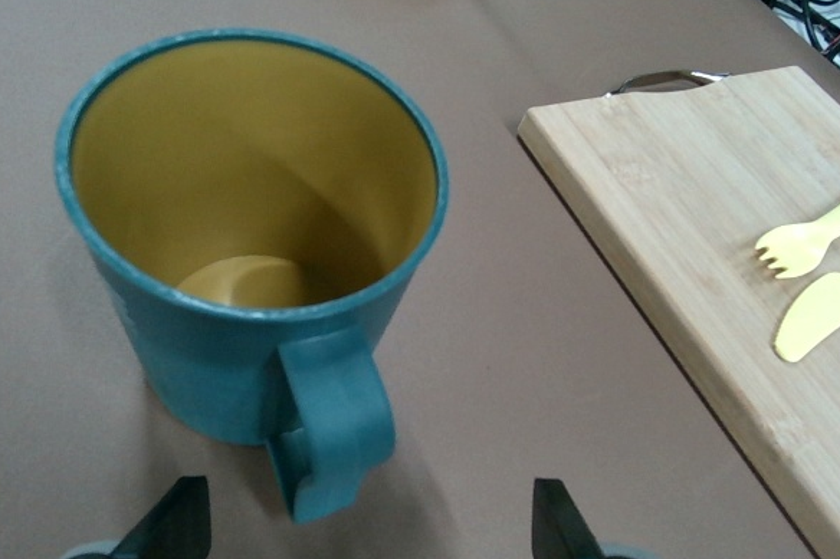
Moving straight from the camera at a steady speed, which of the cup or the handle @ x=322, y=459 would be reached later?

The cup.

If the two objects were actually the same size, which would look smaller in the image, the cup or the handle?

The cup.

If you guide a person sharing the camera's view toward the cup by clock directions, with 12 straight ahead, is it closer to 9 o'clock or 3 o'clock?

9 o'clock.

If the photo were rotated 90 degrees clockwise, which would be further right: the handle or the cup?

The cup.

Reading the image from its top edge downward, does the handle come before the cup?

No.

